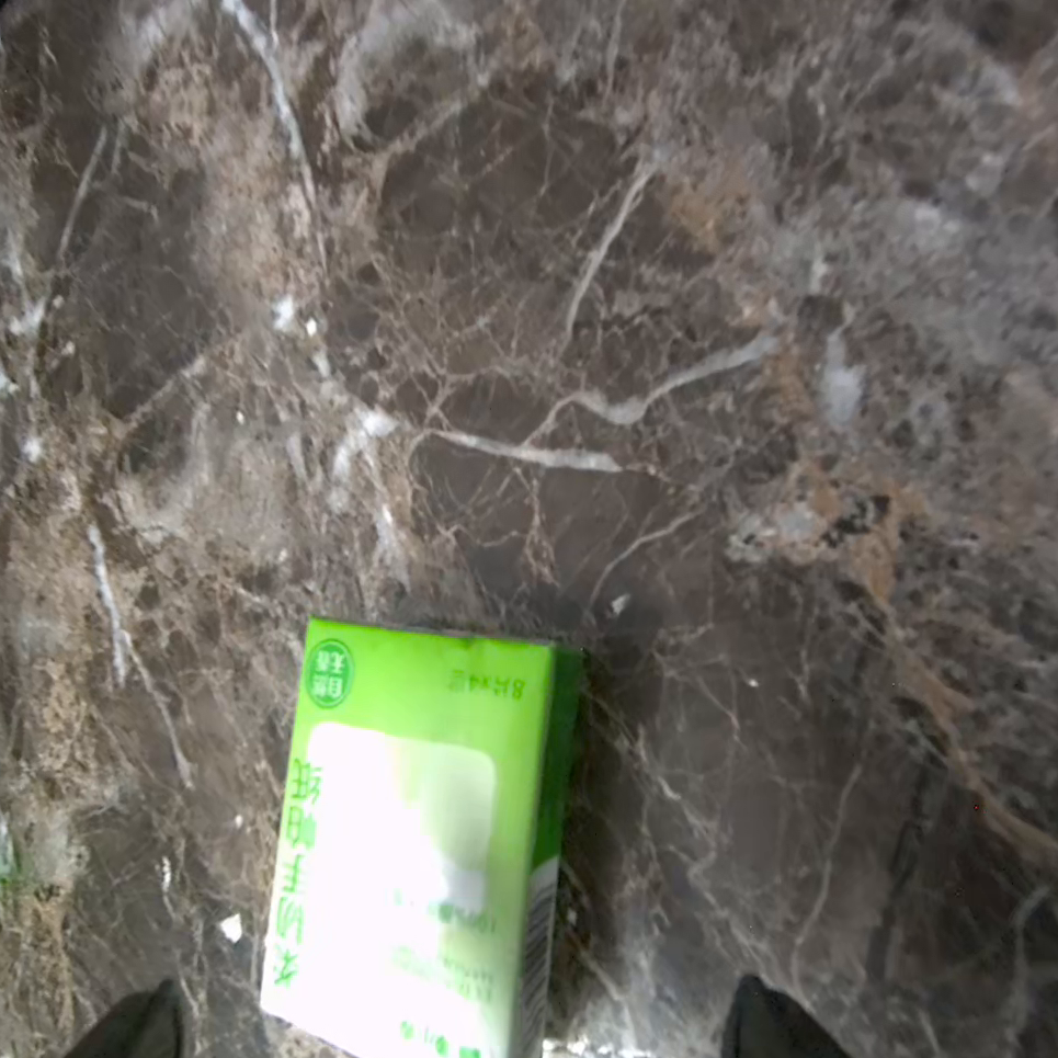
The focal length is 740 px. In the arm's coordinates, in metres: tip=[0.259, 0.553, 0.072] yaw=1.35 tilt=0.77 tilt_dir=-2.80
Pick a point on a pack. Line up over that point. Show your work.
Pack: at (417, 856)
Spot straight below the gripper: (518, 968)
Offset right in the picture ~ -0.019 m
Offset up in the picture ~ 0.014 m
Picture right, in the arm's axes = (cos(yaw), sin(yaw)) = (cos(1.35), sin(1.35)) = (0.219, 0.976)
Picture up, in the arm's axes = (-sin(yaw), cos(yaw)) = (-0.976, 0.219)
Move = offset right * picture right + offset up * picture up = -0.019 * (0.219, 0.976) + 0.014 * (-0.976, 0.219) = (-0.018, -0.015) m
Goal = tip + move = (0.259, 0.553) + (-0.018, -0.015) = (0.241, 0.538) m
Distance to move = sqrt((-0.018)**2 + (-0.015)**2) = 0.023 m
Lined up before the move (within 0.02 m)? 0.023 >= 0.02, so no
